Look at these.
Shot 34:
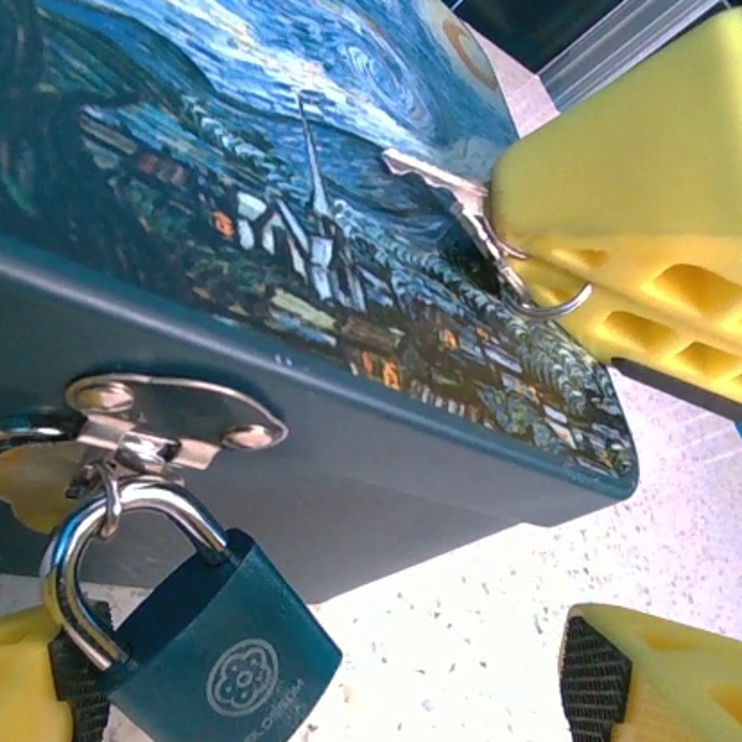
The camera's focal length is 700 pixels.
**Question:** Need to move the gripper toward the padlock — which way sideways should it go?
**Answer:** left

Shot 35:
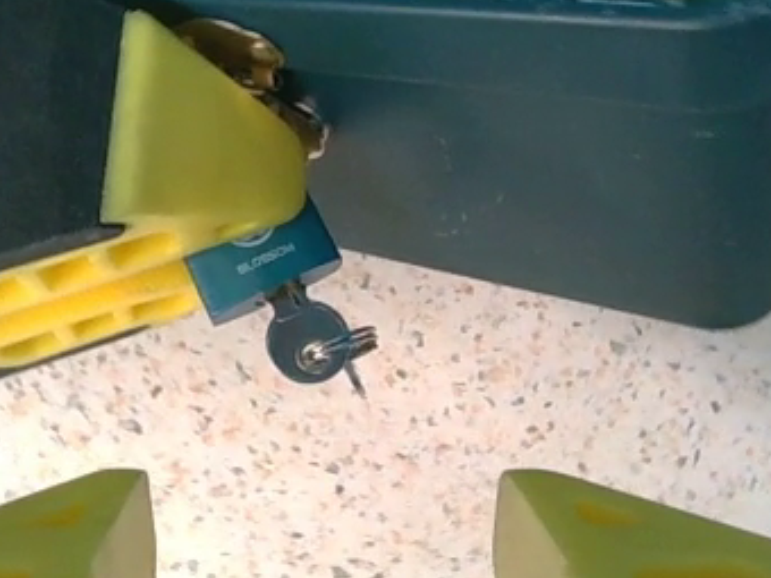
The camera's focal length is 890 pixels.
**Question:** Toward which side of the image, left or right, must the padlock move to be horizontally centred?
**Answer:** right

